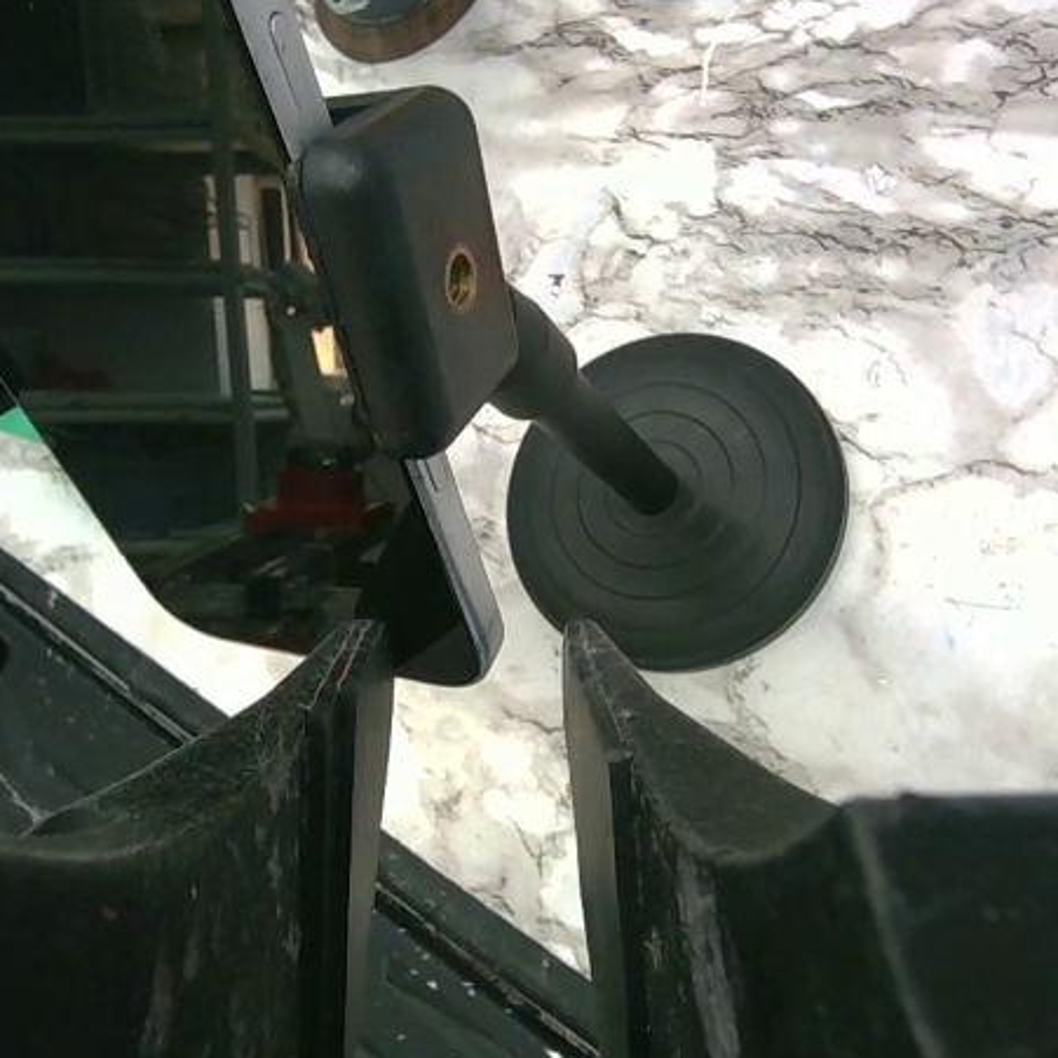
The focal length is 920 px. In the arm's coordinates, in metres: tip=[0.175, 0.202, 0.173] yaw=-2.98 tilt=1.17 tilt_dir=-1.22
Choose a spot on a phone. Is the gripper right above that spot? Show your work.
Phone: pixel (71, 137)
Where the gripper would land: (473, 645)
Error right in the picture ≈ -0.007 m
Error up in the picture ≈ 0.045 m
Picture right, in the arm's axes = (cos(yaw), sin(yaw)) = (cos(-2.98), sin(-2.98)) = (-0.987, -0.161)
Picture up, in the arm's axes = (-sin(yaw), cos(yaw)) = (0.161, -0.987)
Move = error right · picture right + error up · picture up = -0.007 · (-0.987, -0.161) + 0.045 · (0.161, -0.987) = (0.014, -0.043) m
Target = tip + move = (0.175, 0.202) + (0.014, -0.043) = (0.189, 0.159) m
Length of the move = √(0.014² + (-0.043)²) = 0.045 m
Lined up (within 0.02 m)? 0.045 ≥ 0.02, so no
